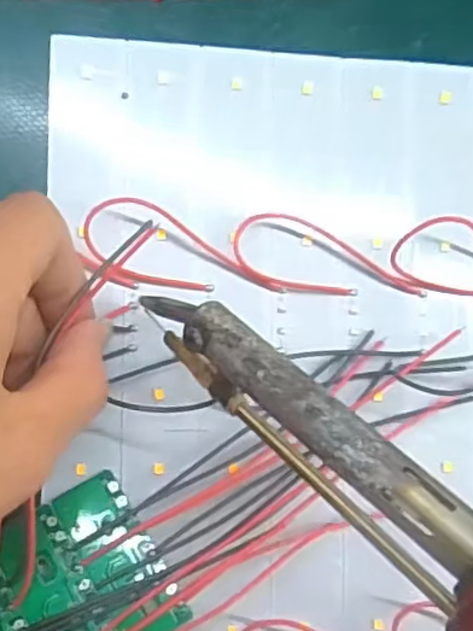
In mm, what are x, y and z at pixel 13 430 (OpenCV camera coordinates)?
(-49, 25, 148)

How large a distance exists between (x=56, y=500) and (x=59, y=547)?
0.045ft

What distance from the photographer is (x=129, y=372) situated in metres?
0.21

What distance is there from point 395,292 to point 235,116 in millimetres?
75

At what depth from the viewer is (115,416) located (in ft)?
0.67

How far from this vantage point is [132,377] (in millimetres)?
207

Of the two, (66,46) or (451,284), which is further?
(451,284)

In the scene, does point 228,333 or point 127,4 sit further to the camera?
point 127,4

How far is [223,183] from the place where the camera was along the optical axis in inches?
8.74

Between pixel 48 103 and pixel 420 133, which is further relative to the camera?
pixel 420 133

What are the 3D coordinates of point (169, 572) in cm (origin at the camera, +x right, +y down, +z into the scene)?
(-1.9, 7.2, 19.2)

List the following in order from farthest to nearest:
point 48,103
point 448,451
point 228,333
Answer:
point 448,451, point 48,103, point 228,333

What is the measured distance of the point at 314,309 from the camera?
0.23m

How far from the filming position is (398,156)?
23.7 centimetres

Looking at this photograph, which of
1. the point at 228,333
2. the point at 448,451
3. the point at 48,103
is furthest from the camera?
the point at 448,451

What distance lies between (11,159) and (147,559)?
0.401 feet

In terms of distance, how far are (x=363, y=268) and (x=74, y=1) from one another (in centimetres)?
12.2

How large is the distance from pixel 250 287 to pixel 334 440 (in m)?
0.07

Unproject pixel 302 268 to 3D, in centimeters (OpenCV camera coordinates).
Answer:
(2.0, -1.4, 22.5)

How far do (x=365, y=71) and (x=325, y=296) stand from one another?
2.92 inches

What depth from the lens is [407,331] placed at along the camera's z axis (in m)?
0.23

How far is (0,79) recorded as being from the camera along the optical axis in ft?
0.67

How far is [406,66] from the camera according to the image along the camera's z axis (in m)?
0.24
